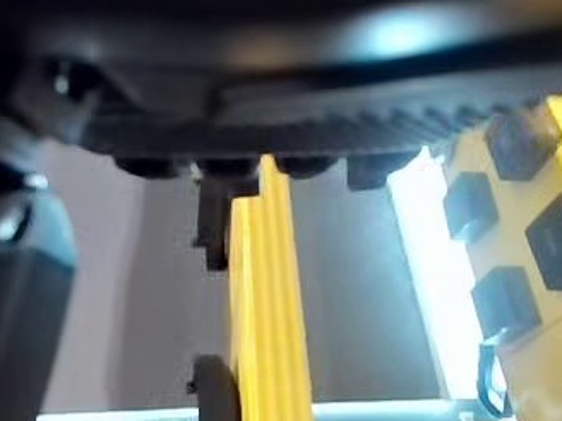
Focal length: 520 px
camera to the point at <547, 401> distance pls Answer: The camera is 88.2cm from the point at <547, 401>.
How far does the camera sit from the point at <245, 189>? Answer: Looks like 13.6cm.
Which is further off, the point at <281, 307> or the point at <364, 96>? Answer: That would be the point at <281, 307>.
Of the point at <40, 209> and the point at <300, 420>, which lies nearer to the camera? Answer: Closer: the point at <40, 209>
